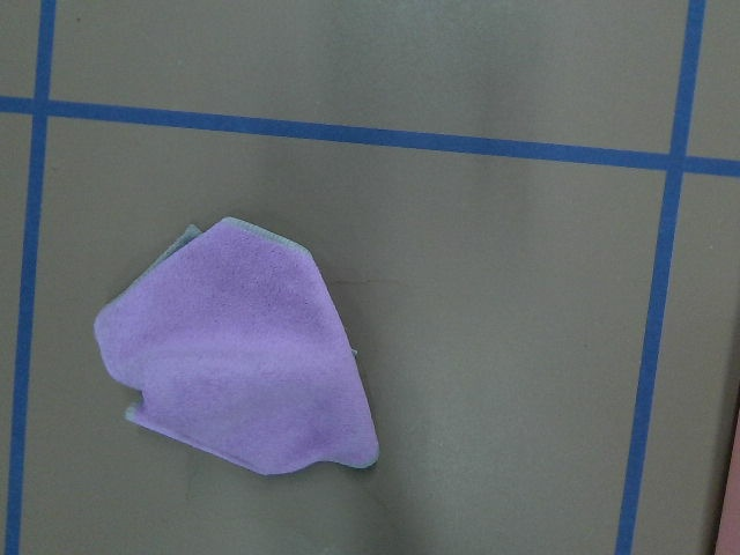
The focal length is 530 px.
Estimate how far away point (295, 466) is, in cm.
32.6
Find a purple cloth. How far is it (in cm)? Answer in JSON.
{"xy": [242, 360], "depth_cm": 28.5}
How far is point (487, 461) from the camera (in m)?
0.343
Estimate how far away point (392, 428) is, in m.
0.345
